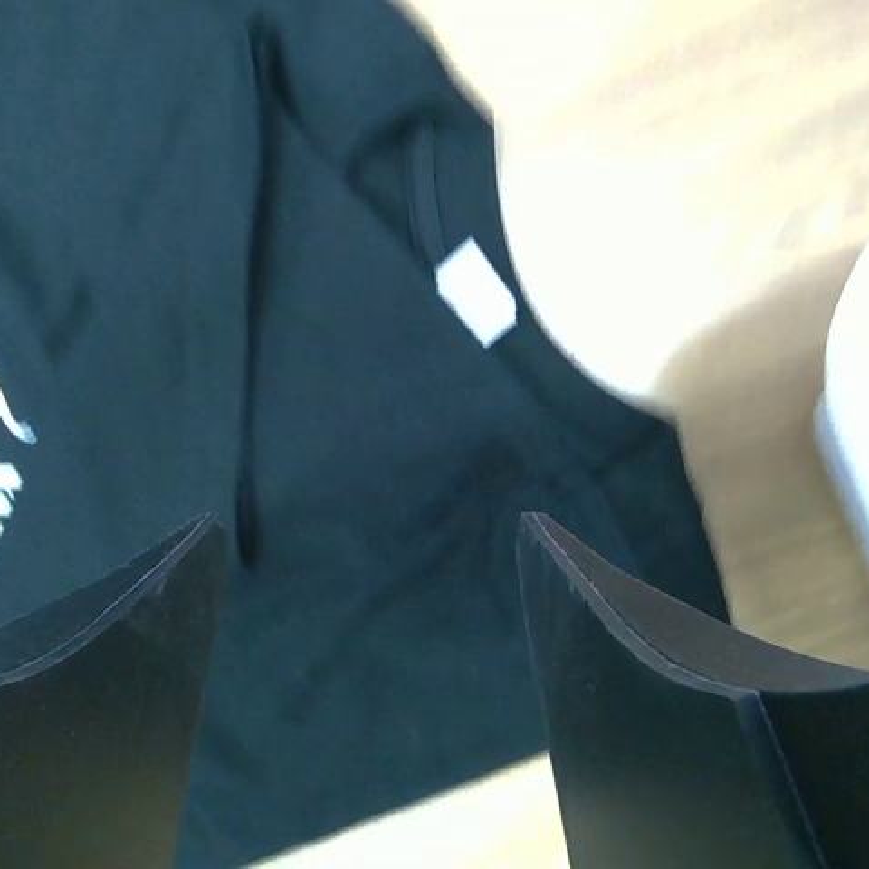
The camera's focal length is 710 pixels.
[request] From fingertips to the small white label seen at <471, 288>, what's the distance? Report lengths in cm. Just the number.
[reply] 11.7
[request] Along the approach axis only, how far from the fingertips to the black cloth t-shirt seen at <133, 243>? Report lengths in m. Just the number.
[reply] 0.135
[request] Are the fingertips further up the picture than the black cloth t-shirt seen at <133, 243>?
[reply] no
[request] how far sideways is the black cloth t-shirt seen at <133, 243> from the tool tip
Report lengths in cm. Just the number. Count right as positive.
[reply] -8.7
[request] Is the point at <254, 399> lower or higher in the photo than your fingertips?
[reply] higher
